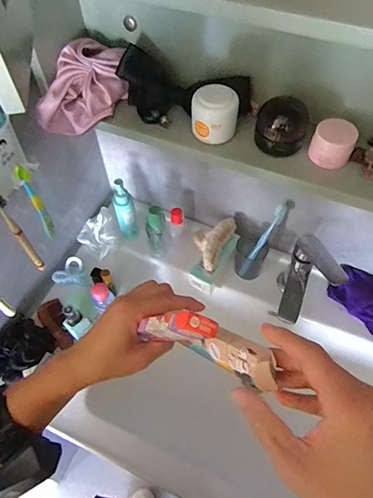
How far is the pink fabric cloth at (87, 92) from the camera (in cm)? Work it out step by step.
Edge pixels: (82, 37), (82, 134)
Real size across the view ≈ 13.5 cm
Size in the image = 134 - 37 = 97 px
Focal length ≈ 380 px
Depth = focal length × real size / size in the image = 380 × 13.5 / 97 = 52.9 cm
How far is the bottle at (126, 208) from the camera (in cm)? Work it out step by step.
Edge pixels: (116, 179), (132, 238)
Real size across the view ≈ 12.5 cm
Size in the image = √((132 - 116)² + (238 - 179)²) = 61 px
Depth = focal length × real size / size in the image = 380 × 12.5 / 61 = 77.9 cm
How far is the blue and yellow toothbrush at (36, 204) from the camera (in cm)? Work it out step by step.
Edge pixels: (17, 165), (54, 234)
Real size across the view ≈ 10.6 cm
Size in the image = √((54 - 17)² + (234 - 165)²) = 78 px
Depth = focal length × real size / size in the image = 380 × 10.6 / 78 = 51.6 cm
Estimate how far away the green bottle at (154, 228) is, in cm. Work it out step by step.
Edge pixels: (155, 205), (155, 257)
Real size across the view ≈ 10.1 cm
Size in the image = 257 - 205 = 52 px
Depth = focal length × real size / size in the image = 380 × 10.1 / 52 = 73.8 cm
